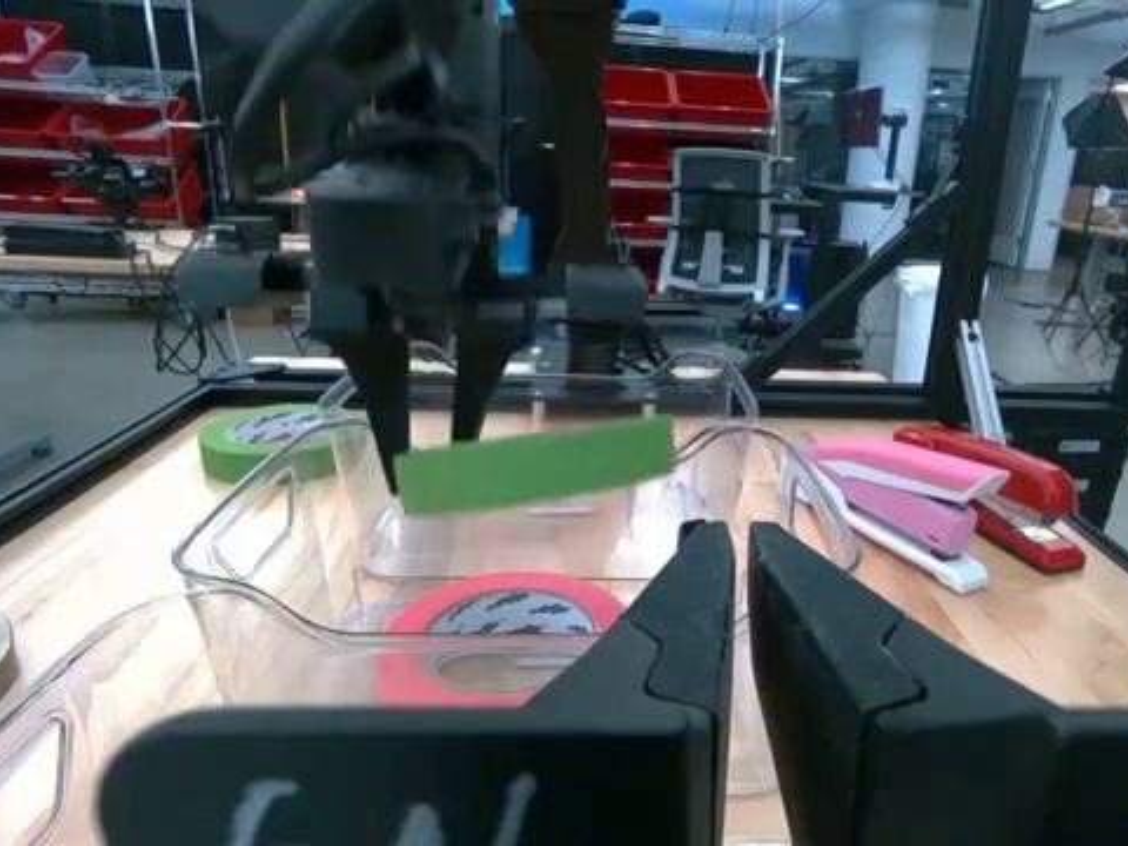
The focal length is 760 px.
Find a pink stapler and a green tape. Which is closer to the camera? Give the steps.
Pink stapler: at (905, 485), depth ~ 49.6 cm
Green tape: at (435, 482), depth ~ 29.0 cm
Comparison: 29.0 < 49.6
Closer: green tape
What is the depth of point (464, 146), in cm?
28.4
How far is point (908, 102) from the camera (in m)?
3.778
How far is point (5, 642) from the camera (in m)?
0.351
